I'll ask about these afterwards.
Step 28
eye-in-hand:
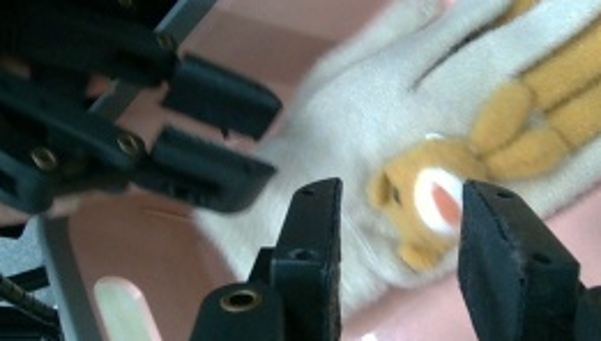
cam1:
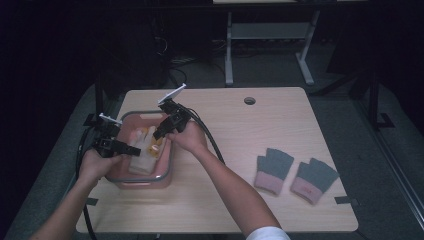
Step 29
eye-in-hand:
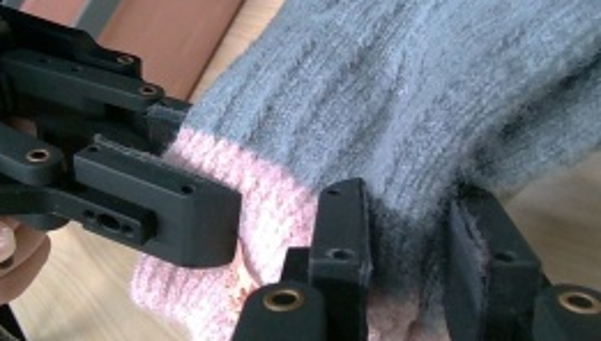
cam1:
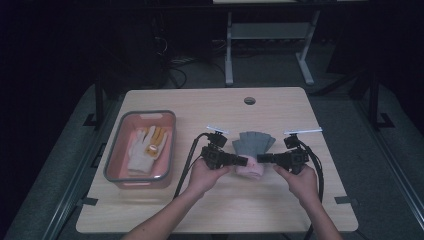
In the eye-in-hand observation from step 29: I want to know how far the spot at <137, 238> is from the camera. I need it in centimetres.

12.9 centimeters

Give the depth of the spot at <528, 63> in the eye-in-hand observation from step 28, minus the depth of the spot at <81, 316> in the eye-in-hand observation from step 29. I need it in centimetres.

-16.4 centimeters

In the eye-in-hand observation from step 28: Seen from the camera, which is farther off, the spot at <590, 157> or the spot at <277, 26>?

The spot at <277, 26>

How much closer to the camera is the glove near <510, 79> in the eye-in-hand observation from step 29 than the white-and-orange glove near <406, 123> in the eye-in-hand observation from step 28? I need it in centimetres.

11.0 centimeters

